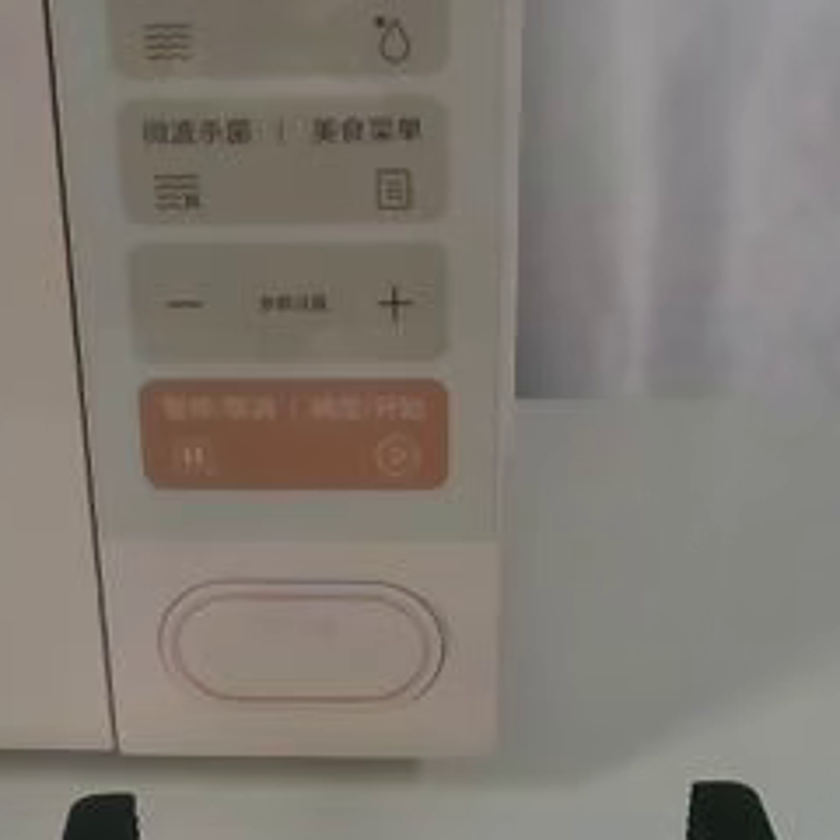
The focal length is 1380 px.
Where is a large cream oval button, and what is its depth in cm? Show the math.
Pixel: (253, 642)
Endpoints: (162, 642), (442, 642)
Apparent size = 442 - 162 = 280 px
Actual size: about 5.7 cm
Depth = focal length * actual size / apparent size = 1380 * 5.7 / 280 = 28.1 cm
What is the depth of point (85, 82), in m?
0.242
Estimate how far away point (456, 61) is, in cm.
23.8
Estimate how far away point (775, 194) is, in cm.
55.6
